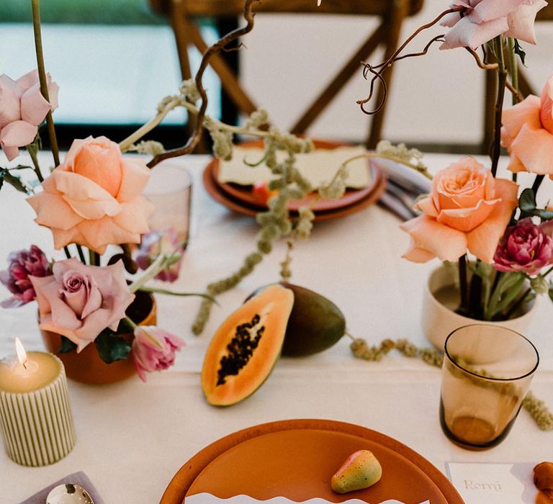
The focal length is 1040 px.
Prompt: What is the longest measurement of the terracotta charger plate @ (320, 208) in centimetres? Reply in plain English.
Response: 23.1cm, roughly.

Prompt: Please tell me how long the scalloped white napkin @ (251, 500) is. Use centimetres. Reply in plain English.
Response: I make the scalloped white napkin @ (251, 500) about 21.4cm.

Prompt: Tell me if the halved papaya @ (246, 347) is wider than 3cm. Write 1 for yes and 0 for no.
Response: 1

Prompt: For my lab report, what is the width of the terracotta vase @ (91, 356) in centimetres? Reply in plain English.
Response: 10.9cm

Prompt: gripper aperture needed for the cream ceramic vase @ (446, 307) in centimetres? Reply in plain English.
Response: Somewhere near 11.4cm.

